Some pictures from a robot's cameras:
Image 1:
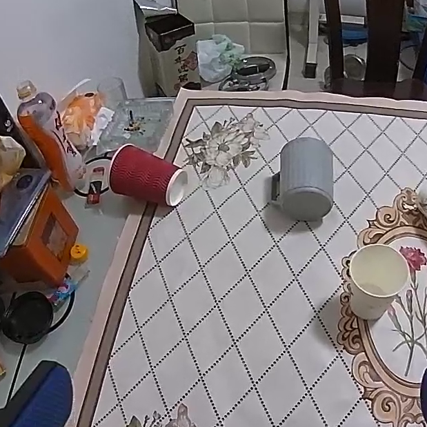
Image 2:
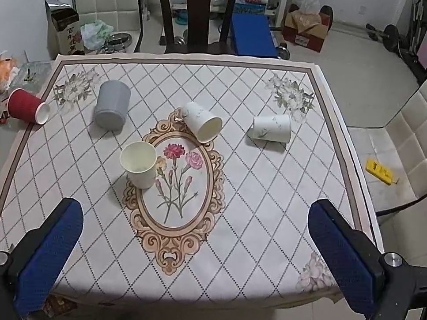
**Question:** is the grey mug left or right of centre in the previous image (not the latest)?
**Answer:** right

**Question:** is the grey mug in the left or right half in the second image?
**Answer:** left

